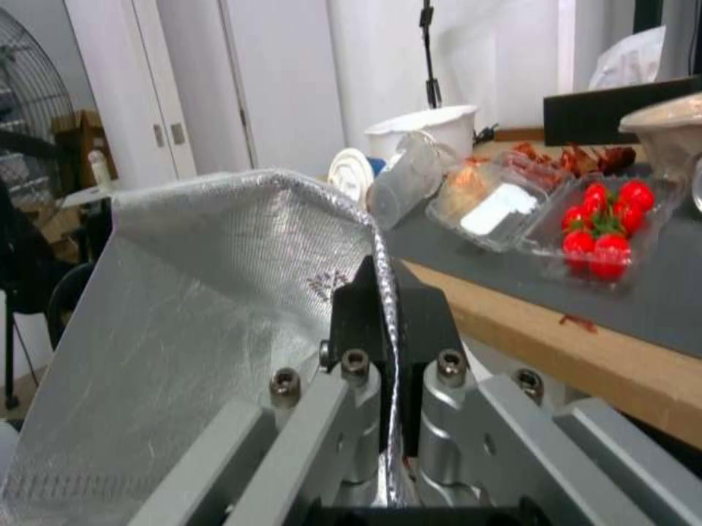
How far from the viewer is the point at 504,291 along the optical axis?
33.2cm

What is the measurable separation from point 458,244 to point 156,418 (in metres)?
0.356

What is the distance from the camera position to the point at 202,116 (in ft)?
3.621

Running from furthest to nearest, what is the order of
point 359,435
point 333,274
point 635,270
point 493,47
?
1. point 493,47
2. point 635,270
3. point 333,274
4. point 359,435

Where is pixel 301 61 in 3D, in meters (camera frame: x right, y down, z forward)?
(-0.190, -0.578, 1.350)

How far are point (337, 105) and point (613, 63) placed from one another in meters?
1.028

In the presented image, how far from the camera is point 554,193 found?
1.438 ft

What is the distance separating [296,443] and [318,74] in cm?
147.7

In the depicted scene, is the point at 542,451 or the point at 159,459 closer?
the point at 542,451

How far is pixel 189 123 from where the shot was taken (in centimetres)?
107.7

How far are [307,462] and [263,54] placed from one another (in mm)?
1330

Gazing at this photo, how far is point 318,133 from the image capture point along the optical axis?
145.9 cm

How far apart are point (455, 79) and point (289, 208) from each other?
100.6cm

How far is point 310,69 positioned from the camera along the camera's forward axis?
138.5 centimetres

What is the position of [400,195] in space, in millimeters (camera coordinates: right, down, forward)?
(69, -74, 512)

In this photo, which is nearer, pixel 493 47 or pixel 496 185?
pixel 496 185

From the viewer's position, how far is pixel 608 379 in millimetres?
229

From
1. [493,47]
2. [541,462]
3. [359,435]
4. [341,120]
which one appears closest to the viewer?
[541,462]

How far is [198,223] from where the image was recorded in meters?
0.170

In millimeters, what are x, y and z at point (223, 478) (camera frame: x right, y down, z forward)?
(-24, 30, 67)

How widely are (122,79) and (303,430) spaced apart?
1.061 m

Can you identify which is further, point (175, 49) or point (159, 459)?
point (175, 49)

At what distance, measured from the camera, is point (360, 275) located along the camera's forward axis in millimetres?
128
